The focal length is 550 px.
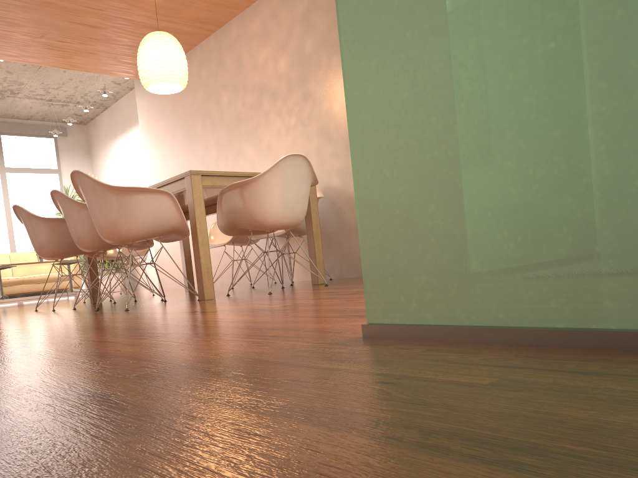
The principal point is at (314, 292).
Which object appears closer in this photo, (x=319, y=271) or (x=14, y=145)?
(x=319, y=271)

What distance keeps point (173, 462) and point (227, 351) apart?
0.67m

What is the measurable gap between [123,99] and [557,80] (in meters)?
10.1

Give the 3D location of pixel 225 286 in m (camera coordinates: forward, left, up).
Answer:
(6.11, 0.99, 0.06)

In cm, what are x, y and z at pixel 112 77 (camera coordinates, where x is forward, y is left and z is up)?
(869, 320, 340)

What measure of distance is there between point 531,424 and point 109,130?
1102 cm

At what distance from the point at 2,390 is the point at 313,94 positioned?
4492mm

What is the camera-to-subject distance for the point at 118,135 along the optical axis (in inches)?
393

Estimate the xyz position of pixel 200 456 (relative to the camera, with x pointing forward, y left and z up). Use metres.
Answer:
(0.51, 0.11, -0.15)

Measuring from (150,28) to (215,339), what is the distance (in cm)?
548

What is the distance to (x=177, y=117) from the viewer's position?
6866 mm

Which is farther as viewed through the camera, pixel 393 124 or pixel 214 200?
pixel 214 200

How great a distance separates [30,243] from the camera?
1037cm

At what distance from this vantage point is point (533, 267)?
875 mm

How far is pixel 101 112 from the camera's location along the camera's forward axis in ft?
34.2

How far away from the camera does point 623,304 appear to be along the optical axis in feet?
2.56

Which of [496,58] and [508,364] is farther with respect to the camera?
[496,58]

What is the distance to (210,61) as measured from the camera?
243 inches

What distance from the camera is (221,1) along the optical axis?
17.6 feet

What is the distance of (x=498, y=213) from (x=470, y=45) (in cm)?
28

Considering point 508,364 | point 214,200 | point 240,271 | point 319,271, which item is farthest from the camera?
point 240,271

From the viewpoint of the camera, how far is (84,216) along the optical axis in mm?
3817

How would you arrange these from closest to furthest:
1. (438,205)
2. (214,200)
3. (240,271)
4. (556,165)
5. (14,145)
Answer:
(556,165), (438,205), (214,200), (240,271), (14,145)
